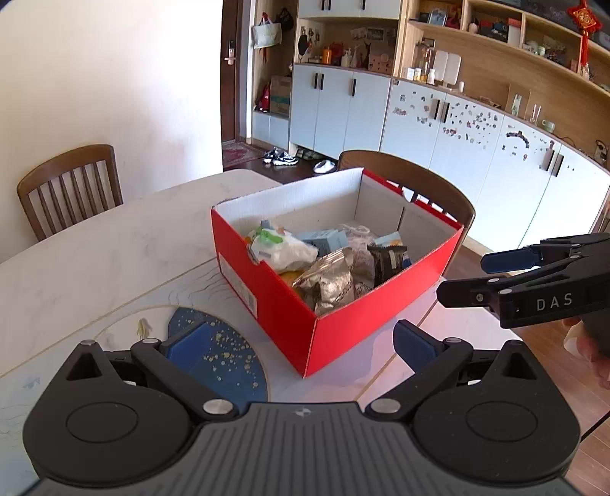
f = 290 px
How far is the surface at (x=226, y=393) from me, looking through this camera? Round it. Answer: Somewhere near 27 centimetres.
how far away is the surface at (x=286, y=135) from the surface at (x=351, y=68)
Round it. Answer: They're about 100 centimetres apart.
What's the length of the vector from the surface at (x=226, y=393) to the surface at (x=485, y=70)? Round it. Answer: Straight line: 226 centimetres.
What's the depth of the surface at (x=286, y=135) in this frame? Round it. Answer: 267 centimetres.
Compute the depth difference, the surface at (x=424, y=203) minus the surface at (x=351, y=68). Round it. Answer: Roughly -146 centimetres.
